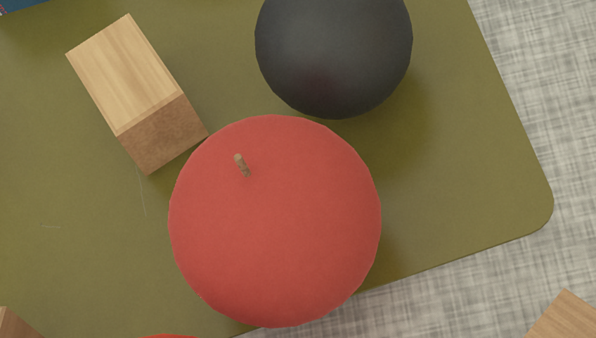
**What depth would a depth sensor at the camera report for the ball near (333, 53)?**
roughly 36.8 cm

**From where this photo was taken, how far away is the spot at pixel (271, 232)?**
roughly 32.8 cm

**Depth-wise, which is further back, the block near (137, 95) or the spot at pixel (344, 279)?**
the block near (137, 95)

**From where the camera is, is the spot at pixel (233, 274) the more distant one compared to the spot at pixel (419, 27)? (Y/N)**
N

